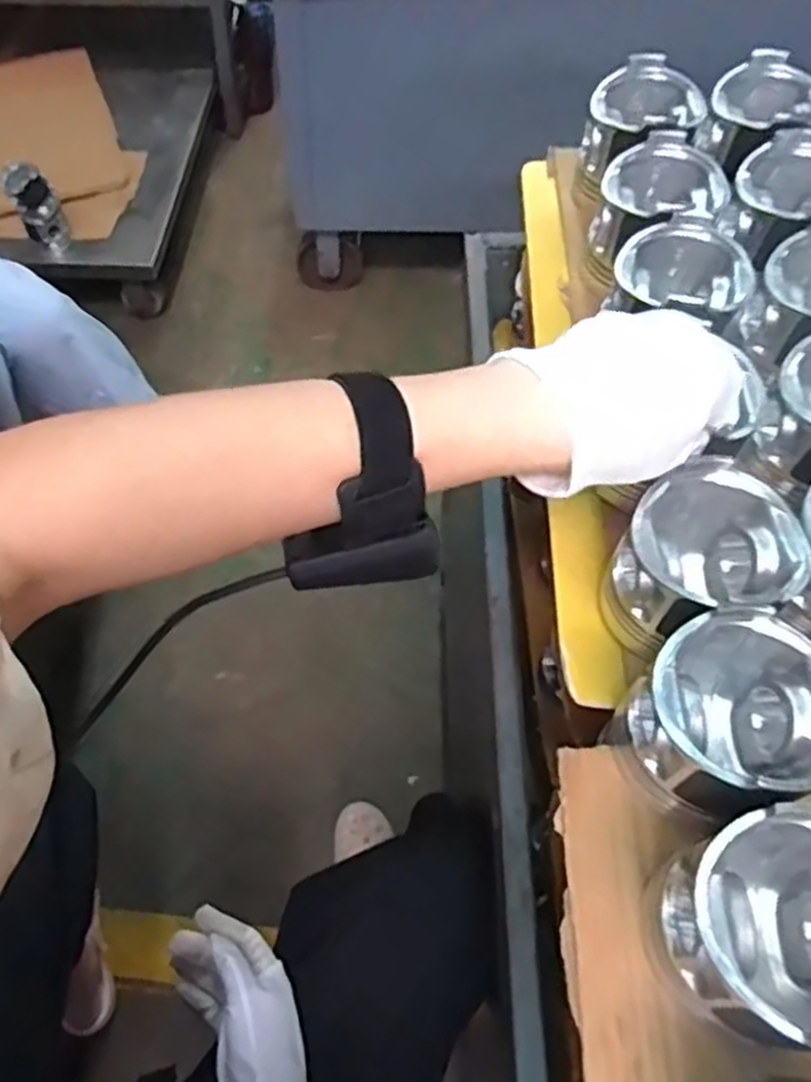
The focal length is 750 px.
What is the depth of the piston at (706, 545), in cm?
41.0
